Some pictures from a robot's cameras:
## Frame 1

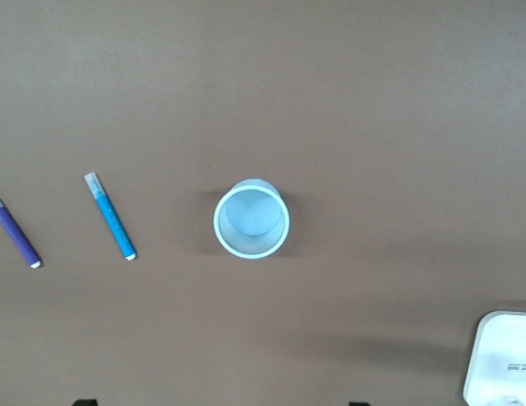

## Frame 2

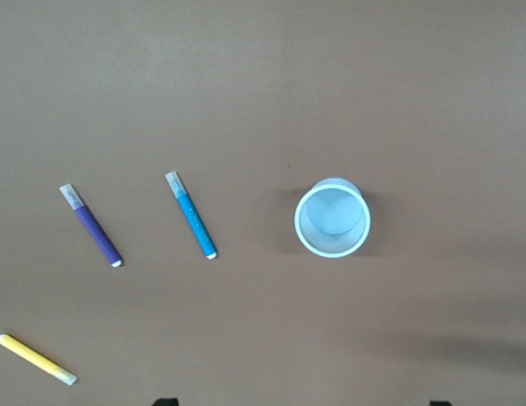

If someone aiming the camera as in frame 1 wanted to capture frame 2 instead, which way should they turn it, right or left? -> left
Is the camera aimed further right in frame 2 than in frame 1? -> no
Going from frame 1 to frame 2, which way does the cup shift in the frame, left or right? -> right
